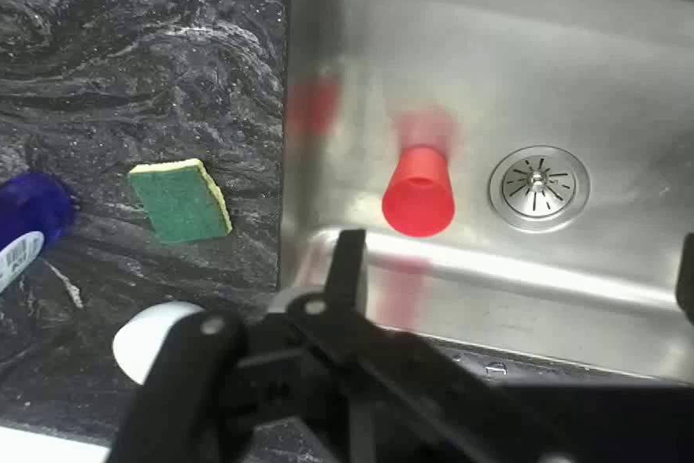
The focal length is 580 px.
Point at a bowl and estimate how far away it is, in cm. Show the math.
Position in the image: (143, 342)
Endpoints: (121, 369), (174, 301)
Apparent size = sqrt((174 - 121)**2 + (369 - 301)**2) = 86 px
Real size ~ 9.5 cm
Depth = focal length * real size / apparent size = 580 * 9.5 / 86 = 64.1 cm
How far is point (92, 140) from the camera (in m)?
0.52
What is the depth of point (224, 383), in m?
0.10
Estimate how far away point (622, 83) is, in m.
0.60
